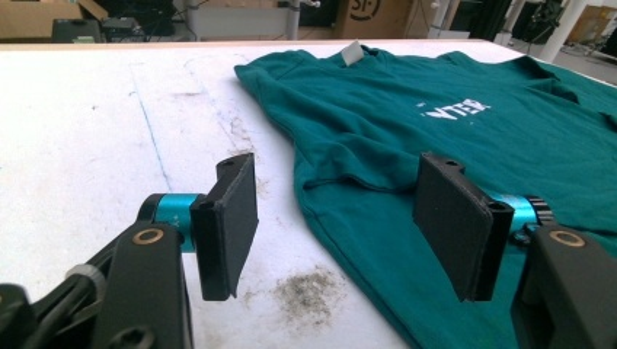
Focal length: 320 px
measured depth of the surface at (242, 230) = 3.4 inches.
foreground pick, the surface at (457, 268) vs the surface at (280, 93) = The surface at (457, 268).
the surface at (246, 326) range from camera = 4.8 inches.
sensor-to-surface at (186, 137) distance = 8.7 inches.
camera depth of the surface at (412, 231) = 6.8 inches.
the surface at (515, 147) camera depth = 10.5 inches.
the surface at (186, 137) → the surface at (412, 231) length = 6.3 inches.
